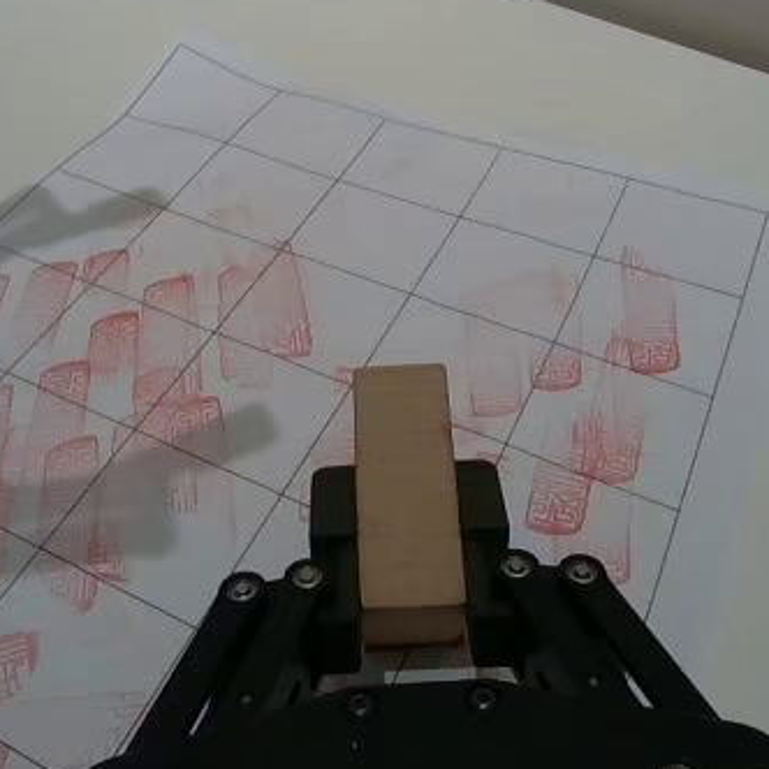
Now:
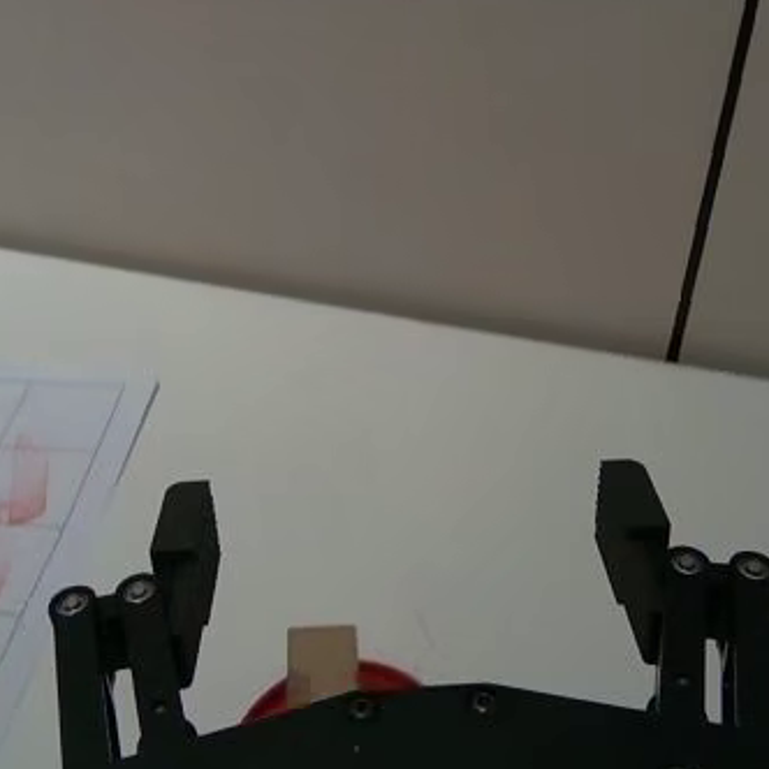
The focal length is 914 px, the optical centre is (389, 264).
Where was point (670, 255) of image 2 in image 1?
out of view
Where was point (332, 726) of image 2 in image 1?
on the gripper
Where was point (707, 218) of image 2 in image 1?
out of view
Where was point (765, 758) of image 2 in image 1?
on the gripper
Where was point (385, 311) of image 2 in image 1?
out of view
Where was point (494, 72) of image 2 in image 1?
out of view
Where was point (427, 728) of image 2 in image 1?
on the gripper
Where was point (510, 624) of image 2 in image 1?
out of view
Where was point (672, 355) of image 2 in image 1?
out of view
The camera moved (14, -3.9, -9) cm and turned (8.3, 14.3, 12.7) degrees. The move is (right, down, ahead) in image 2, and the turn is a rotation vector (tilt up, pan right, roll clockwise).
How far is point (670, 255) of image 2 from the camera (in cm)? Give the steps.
Match in image 1: out of view, so can't triangulate
Depth by eye ≈ 36.1 cm
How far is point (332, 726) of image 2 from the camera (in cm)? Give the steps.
Match in image 1: it moves with the camera, so can't triangulate
Depth by eye ≈ 10.8 cm
